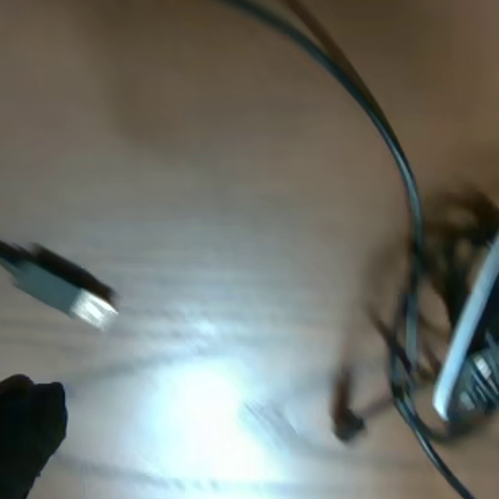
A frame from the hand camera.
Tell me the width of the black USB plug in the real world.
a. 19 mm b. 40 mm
a
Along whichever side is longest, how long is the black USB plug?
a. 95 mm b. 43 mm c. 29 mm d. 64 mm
b
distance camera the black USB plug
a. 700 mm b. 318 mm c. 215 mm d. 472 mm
c
